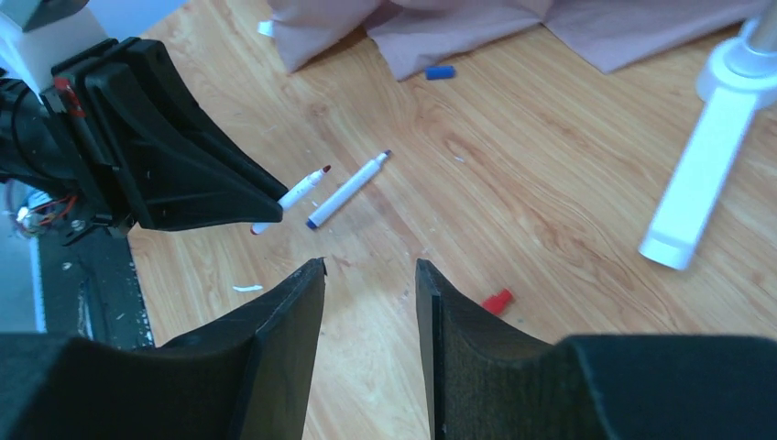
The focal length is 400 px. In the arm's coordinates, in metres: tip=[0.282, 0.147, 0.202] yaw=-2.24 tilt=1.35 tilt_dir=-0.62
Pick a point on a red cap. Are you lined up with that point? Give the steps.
Red cap: at (500, 298)
Spot straight below the gripper: (434, 349)
Error right in the image: about 0.055 m
Error up in the image: about 0.034 m
Image right, in the arm's axes = (cos(yaw), sin(yaw)) = (cos(-2.24), sin(-2.24)) = (-0.620, -0.784)
Image up, in the arm's axes = (-sin(yaw), cos(yaw)) = (0.784, -0.620)
Move = error right * image right + error up * image up = 0.055 * (-0.620, -0.784) + 0.034 * (0.784, -0.620) = (-0.007, -0.064) m
Target = tip + move = (0.282, 0.147) + (-0.007, -0.064) = (0.275, 0.083) m
Length of the move = sqrt((-0.007)^2 + (-0.064)^2) = 0.064 m
Lined up (within 0.02 m)? 0.064 >= 0.02, so no
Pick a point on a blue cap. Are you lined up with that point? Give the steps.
Blue cap: at (438, 72)
Spot straight below the gripper: (434, 349)
Error right in the image: about 0.022 m
Error up in the image: about 0.283 m
Image right, in the arm's axes = (cos(yaw), sin(yaw)) = (cos(-2.24), sin(-2.24)) = (-0.620, -0.784)
Image up, in the arm's axes = (-sin(yaw), cos(yaw)) = (0.784, -0.620)
Move = error right * image right + error up * image up = 0.022 * (-0.620, -0.784) + 0.283 * (0.784, -0.620) = (0.208, -0.193) m
Target = tip + move = (0.282, 0.147) + (0.208, -0.193) = (0.490, -0.046) m
Length of the move = sqrt(0.208^2 + (-0.193)^2) = 0.284 m
Lined up (within 0.02 m)? 0.284 >= 0.02, so no
